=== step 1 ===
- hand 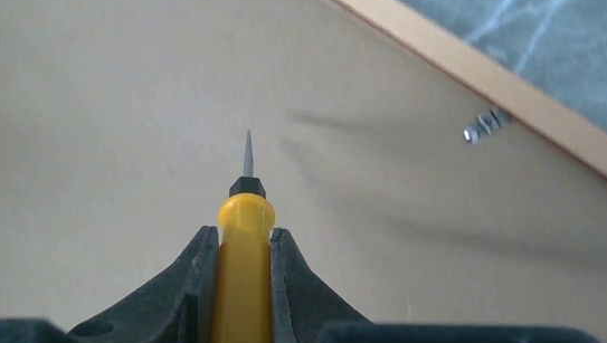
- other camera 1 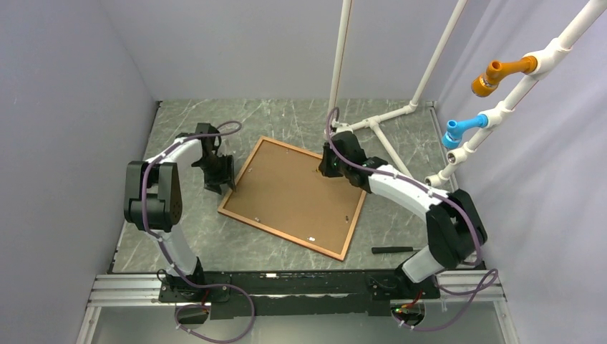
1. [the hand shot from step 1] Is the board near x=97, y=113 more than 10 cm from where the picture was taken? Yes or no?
yes
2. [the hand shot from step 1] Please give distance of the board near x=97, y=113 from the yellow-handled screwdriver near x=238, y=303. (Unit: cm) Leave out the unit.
20.0
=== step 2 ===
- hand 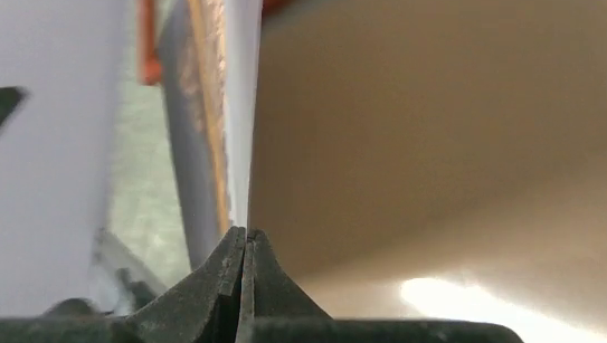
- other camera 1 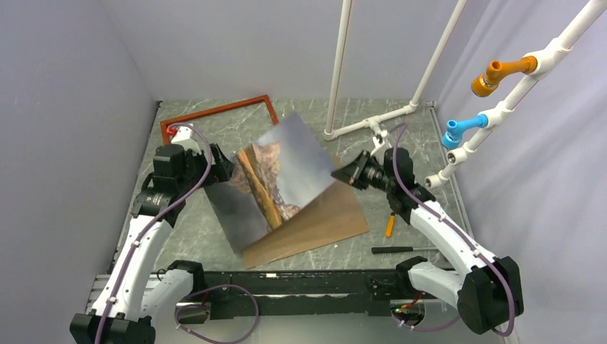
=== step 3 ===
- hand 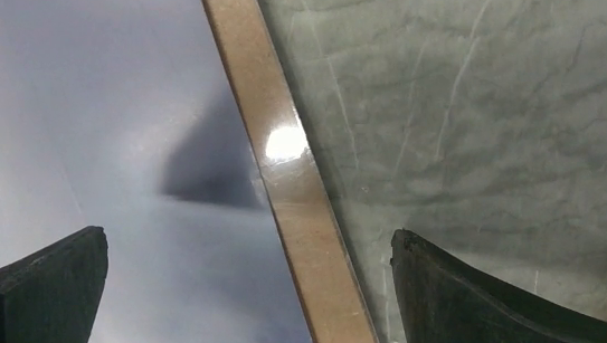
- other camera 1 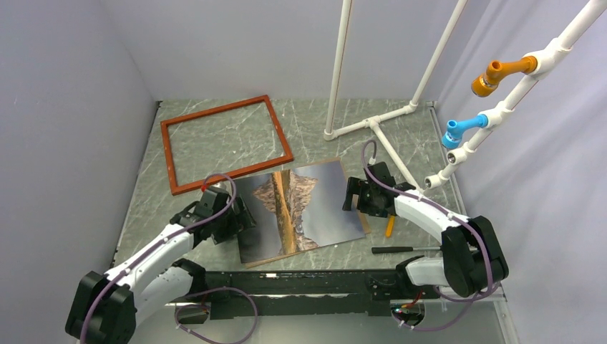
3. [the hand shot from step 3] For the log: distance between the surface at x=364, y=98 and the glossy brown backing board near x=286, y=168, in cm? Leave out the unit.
3.2
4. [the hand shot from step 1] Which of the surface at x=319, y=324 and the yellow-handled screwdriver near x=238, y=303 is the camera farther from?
yellow-handled screwdriver near x=238, y=303
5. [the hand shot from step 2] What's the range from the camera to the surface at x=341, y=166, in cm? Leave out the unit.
38.7
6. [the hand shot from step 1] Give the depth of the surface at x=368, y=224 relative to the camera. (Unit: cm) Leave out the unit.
23.9
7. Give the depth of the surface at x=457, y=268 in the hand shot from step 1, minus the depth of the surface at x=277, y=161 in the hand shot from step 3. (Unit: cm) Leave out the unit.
7.9
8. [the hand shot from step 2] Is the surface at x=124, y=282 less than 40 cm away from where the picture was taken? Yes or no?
no
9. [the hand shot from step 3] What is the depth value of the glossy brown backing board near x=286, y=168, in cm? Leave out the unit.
15.3
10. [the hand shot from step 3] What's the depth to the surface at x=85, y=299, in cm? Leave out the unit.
12.7
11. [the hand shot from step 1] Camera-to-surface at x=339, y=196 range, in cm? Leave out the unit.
24.1
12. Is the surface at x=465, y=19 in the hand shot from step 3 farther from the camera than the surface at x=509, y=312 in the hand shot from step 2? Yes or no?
no
